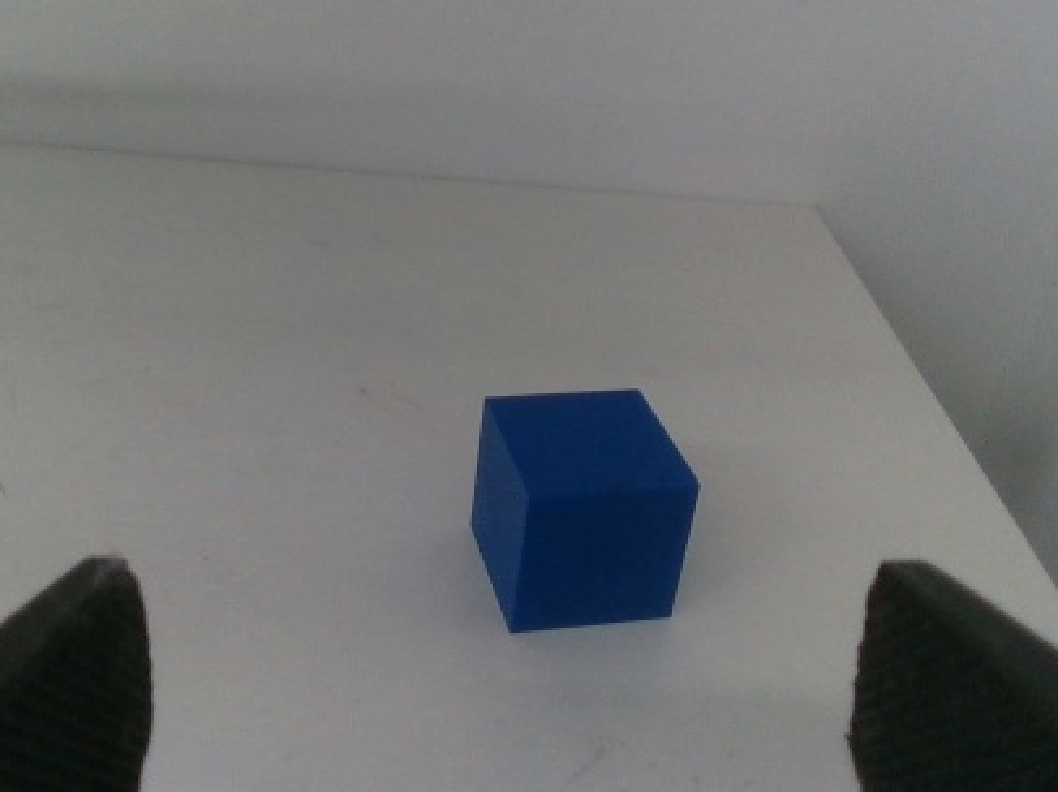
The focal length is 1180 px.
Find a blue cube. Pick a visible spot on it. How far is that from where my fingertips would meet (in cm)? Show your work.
Where the fingertips would meet: pixel (514, 634), depth ~ 11.9 cm
Blue cube: pixel (585, 509), depth ~ 32.5 cm
Forward = object depth - fingertip depth = 32.5 - 11.9 = 20.6 cm
Right of the fingertips ~ 3.1 cm
Down from the fingertips ~ 2.1 cm
Total distance = sqrt(forward**2 + right**2 + down**2) = sqrt(20.6**2 + 3.1**2 + 2.1**2) = 20.9 cm
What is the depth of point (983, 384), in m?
0.71
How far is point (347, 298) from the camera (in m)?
0.51
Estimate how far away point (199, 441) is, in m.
0.41
